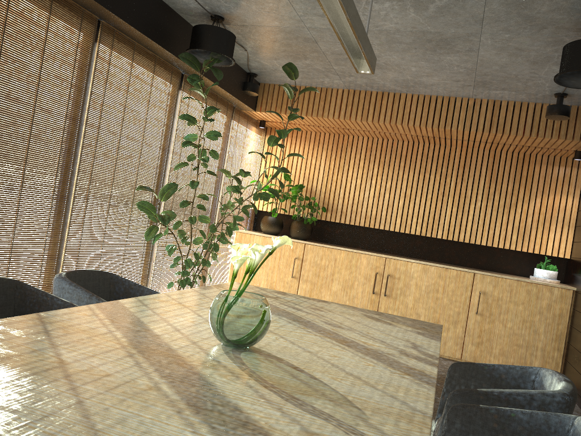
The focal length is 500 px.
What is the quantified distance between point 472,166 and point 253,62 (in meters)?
3.61

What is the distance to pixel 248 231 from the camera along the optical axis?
809cm

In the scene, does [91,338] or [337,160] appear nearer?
[91,338]

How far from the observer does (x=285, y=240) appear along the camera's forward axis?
2406mm

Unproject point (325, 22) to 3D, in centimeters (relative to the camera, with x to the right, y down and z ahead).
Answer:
(34, -189, 487)

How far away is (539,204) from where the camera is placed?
7.26 m

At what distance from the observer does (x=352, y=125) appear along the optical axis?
24.2 ft

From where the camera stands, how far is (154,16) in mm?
4891

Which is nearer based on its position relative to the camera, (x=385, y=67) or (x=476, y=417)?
(x=476, y=417)

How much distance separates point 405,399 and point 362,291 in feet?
17.9

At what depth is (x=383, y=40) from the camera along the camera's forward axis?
5.09 meters

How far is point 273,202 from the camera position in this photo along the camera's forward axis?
8.31 meters

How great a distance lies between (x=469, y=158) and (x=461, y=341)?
2.70 meters

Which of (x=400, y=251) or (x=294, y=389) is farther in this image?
(x=400, y=251)

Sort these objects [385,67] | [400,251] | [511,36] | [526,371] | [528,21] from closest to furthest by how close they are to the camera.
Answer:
[526,371], [528,21], [511,36], [385,67], [400,251]

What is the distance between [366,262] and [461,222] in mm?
1680

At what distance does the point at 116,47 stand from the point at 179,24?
0.80 metres

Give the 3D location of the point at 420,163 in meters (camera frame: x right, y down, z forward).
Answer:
(2.01, -0.84, 7.81)

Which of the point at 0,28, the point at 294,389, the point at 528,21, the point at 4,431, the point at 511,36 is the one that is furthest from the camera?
the point at 511,36

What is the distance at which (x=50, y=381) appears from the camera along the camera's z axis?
5.18ft

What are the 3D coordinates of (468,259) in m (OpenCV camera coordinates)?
(2.73, 0.64, 7.71)

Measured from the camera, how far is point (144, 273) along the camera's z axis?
5808 mm

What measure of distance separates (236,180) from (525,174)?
421 centimetres
